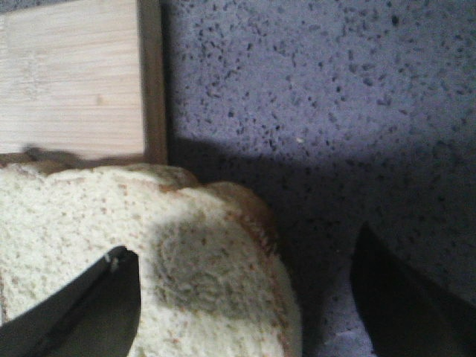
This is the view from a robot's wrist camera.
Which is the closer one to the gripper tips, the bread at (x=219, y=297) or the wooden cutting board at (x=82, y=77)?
The bread.

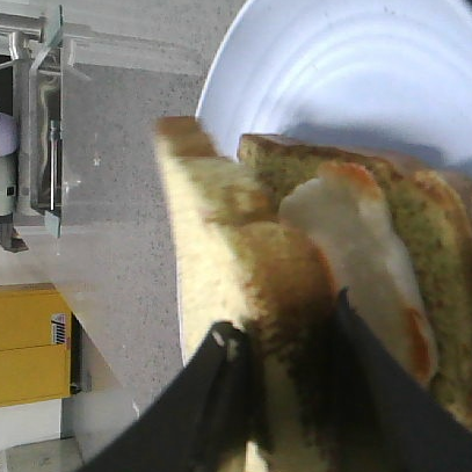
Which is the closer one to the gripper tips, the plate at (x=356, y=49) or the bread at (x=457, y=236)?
The bread.

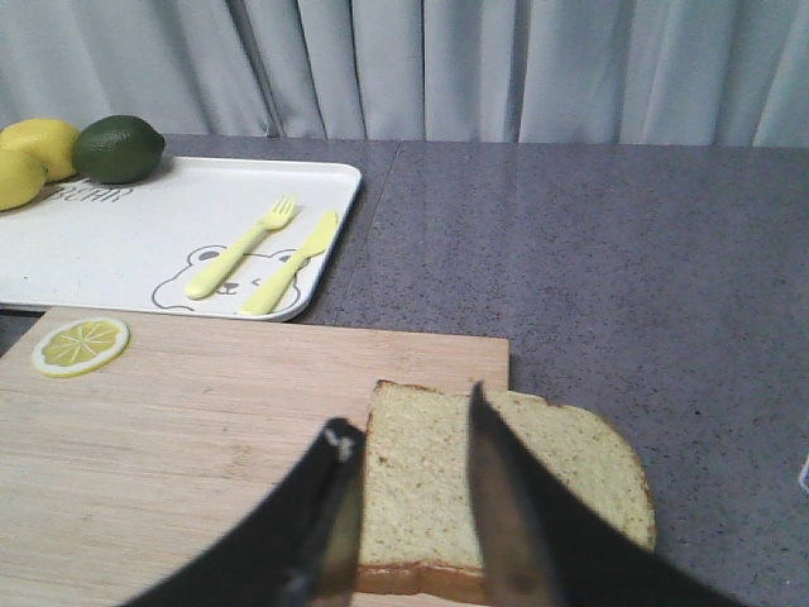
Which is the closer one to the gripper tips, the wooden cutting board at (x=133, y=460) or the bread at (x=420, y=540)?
The bread.

